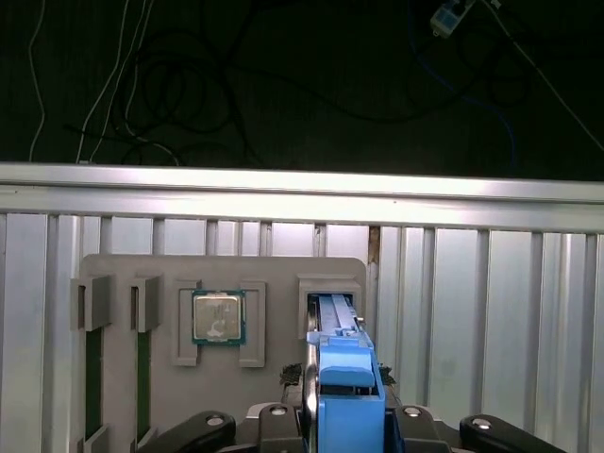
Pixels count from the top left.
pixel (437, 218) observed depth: 27.2 cm
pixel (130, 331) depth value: 26.4 cm
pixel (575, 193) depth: 26.8 cm
